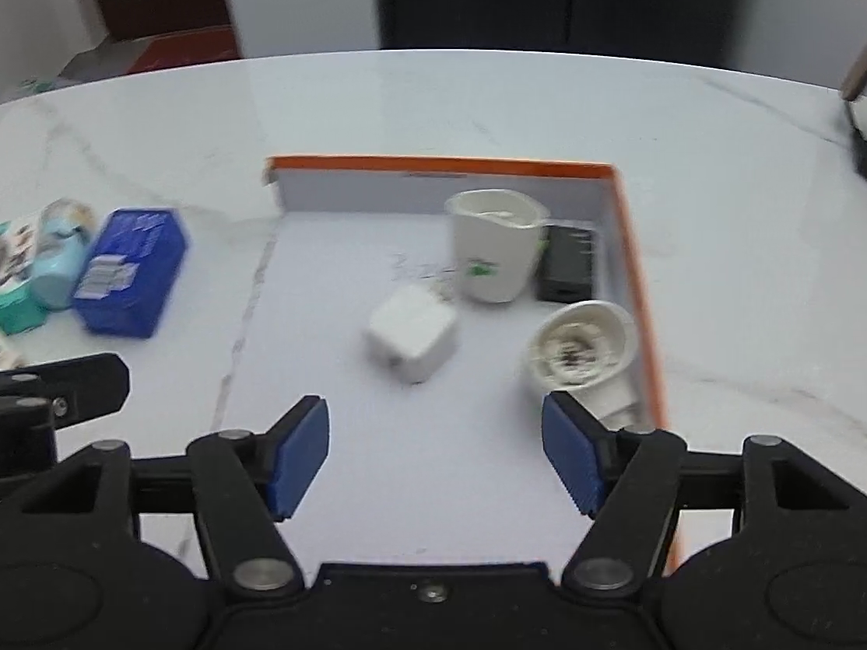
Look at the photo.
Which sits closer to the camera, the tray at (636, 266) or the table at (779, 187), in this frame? tray
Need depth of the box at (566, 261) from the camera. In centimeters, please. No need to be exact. 34
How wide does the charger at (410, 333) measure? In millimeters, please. 46
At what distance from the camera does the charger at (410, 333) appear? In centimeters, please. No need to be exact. 30
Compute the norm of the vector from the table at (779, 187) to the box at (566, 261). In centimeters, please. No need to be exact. 23
